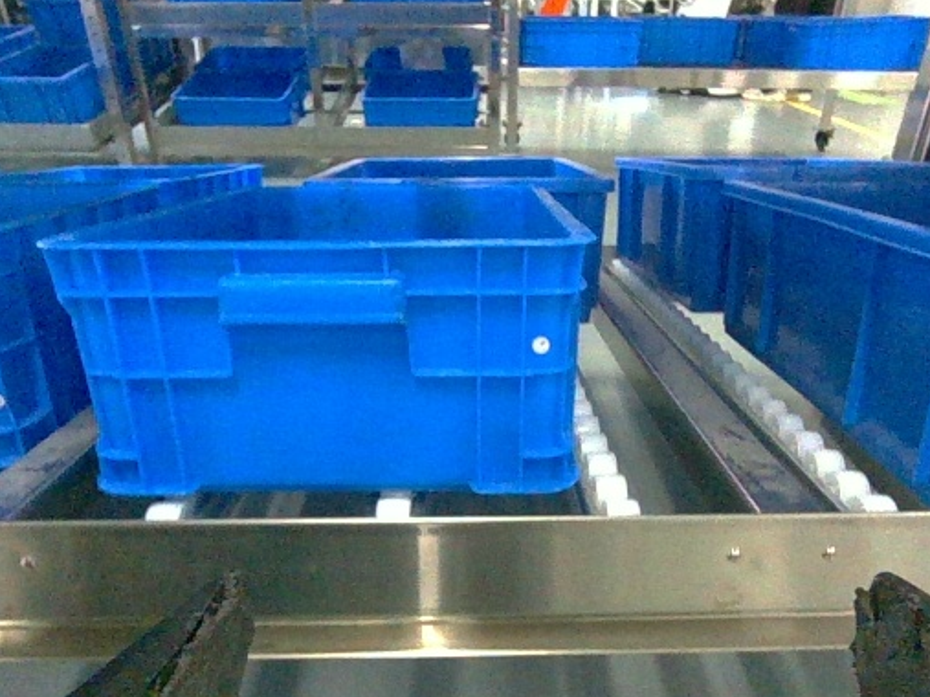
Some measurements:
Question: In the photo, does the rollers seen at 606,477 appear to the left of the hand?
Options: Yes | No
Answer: No

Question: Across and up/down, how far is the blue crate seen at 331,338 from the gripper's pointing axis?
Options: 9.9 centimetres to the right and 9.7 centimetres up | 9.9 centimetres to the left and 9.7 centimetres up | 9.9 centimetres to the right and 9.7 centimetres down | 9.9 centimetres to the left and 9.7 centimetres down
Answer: 9.9 centimetres to the left and 9.7 centimetres down

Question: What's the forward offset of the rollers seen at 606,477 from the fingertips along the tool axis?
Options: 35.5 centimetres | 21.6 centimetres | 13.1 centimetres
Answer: 35.5 centimetres

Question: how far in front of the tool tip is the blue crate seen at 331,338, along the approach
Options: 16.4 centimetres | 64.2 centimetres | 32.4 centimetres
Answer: 32.4 centimetres

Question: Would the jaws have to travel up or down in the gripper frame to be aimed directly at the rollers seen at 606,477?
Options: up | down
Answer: down

